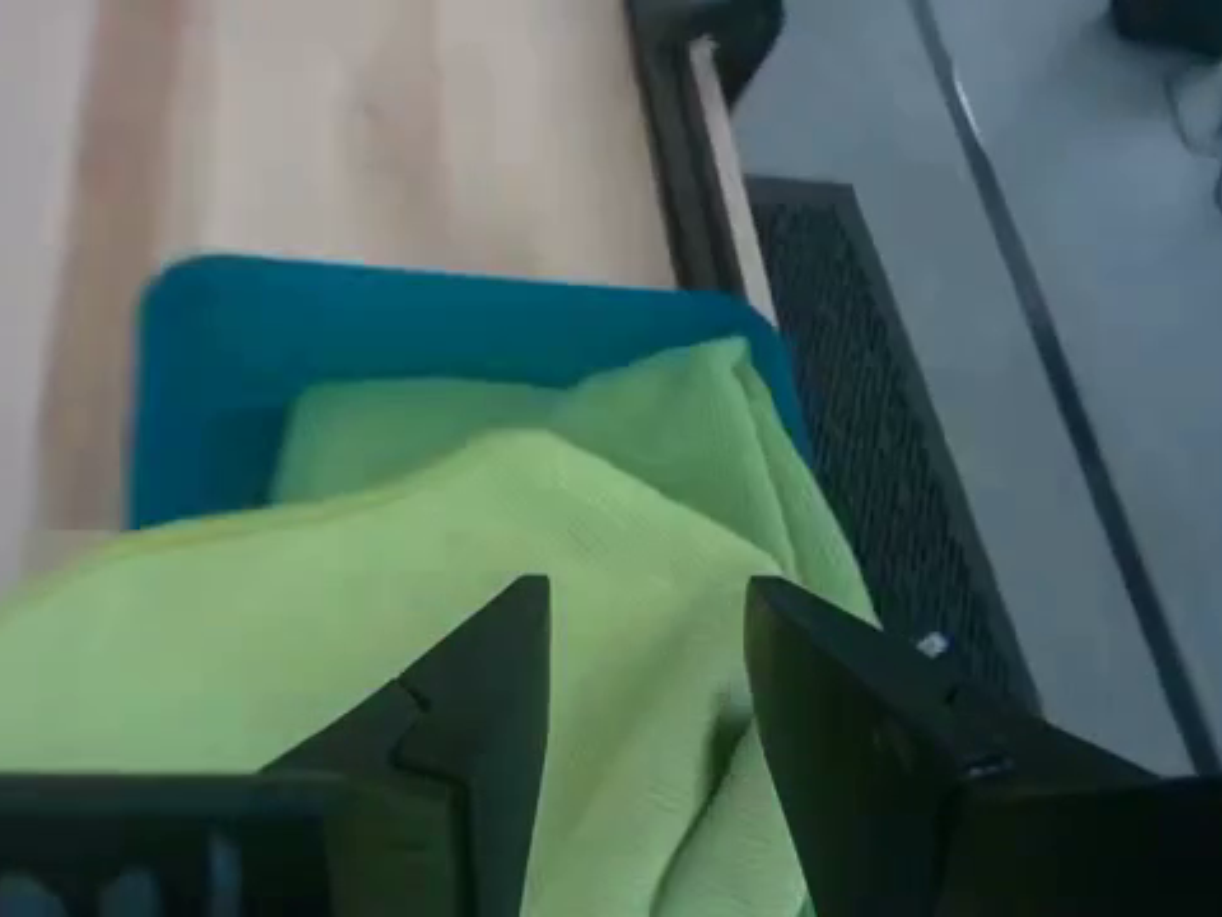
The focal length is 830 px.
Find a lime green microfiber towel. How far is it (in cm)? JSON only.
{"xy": [673, 416], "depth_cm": 25.2}
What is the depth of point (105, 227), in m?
0.276
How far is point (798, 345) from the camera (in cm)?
71.5
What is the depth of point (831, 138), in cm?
176.0
